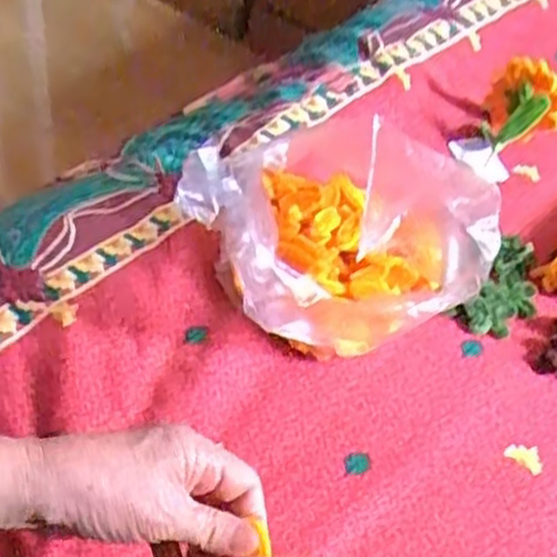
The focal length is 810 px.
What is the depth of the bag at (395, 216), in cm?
60.0
